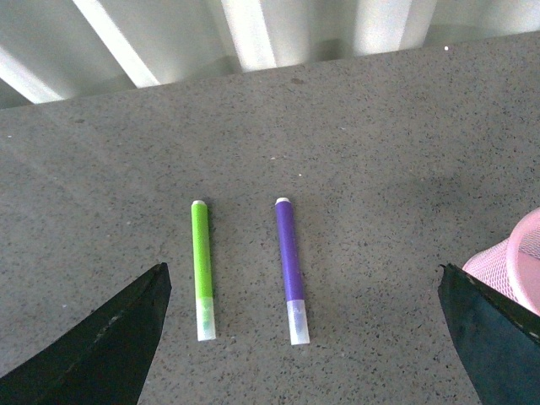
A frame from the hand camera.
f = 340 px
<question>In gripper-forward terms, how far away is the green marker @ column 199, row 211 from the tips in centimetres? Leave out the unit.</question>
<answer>21.1</answer>
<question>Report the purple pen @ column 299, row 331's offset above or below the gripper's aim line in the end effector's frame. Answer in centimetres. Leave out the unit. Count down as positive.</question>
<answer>15.8</answer>
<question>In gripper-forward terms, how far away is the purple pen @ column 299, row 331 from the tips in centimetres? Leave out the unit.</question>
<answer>11.2</answer>
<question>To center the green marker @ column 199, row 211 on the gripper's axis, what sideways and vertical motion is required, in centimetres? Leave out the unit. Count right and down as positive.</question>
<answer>[-7.8, 10.2]</answer>
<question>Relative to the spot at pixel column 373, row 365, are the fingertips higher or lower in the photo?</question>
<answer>higher</answer>
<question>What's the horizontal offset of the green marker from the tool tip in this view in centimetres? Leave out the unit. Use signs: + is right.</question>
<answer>-7.8</answer>
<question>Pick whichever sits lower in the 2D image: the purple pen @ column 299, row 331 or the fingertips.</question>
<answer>the purple pen @ column 299, row 331</answer>
